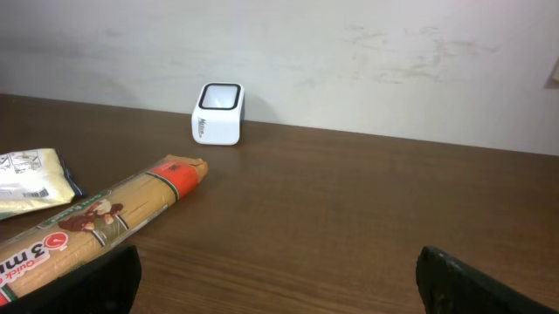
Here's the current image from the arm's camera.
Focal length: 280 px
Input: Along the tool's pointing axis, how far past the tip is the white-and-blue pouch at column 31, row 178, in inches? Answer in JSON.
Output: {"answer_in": 10.3}
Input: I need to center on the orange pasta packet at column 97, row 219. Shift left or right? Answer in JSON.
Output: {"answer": "left"}
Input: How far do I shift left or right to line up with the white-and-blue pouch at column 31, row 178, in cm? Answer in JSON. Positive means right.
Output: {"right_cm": -33.9}
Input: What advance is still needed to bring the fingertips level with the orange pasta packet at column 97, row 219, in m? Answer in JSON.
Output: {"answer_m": 0.177}
